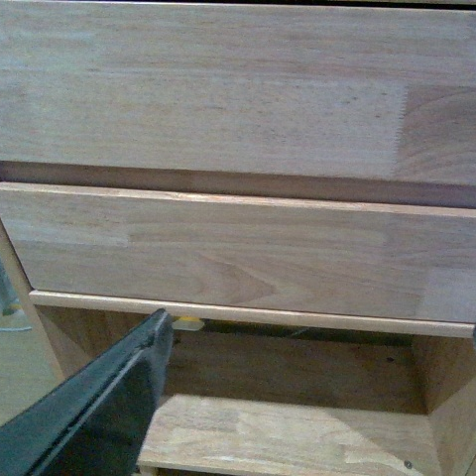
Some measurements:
Measured sideways from the fingers, the position of the low wooden board at (402, 262) is 10.5 cm to the right.
Along where the gripper points, the separation between its tips and the low wooden board at (402, 262) is 24.9 cm.
